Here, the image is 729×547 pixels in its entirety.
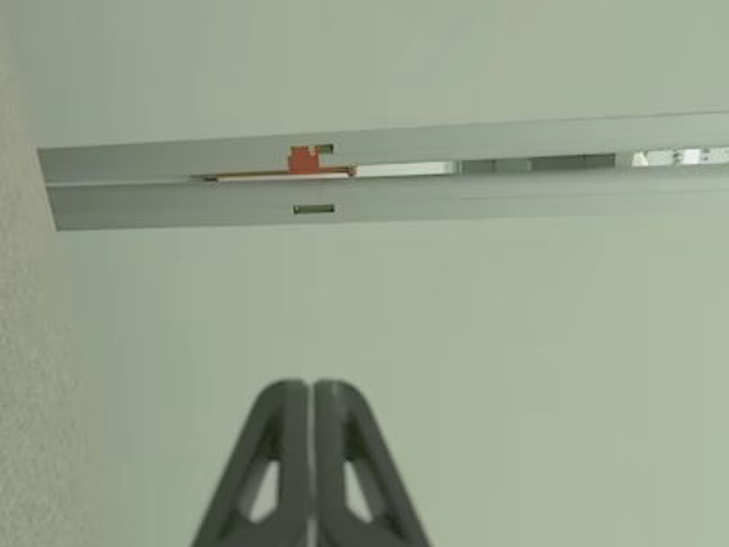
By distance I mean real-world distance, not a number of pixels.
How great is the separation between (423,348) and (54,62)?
1.329 ft

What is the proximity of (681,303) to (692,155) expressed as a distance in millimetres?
136

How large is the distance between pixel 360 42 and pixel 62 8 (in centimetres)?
23.0

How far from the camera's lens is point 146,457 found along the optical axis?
87.9 cm

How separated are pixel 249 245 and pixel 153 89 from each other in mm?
155

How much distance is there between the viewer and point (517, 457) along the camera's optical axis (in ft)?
2.903

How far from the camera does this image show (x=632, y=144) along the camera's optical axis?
0.738m

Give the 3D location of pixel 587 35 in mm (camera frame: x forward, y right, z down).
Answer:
(699, 167, -178)

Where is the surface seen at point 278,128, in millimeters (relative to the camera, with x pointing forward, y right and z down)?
(724, -69, -117)

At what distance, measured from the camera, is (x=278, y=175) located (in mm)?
746

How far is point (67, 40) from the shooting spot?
0.686 metres

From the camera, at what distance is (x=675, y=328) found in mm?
816

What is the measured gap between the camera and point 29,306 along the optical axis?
1.231 ft

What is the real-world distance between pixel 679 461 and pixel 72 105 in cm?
65.8

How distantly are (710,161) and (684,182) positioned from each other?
24mm

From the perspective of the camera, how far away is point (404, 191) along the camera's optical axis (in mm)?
755

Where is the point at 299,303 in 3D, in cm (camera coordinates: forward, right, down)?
(80.1, -5.7, 2.7)

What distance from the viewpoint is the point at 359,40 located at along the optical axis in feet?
2.278
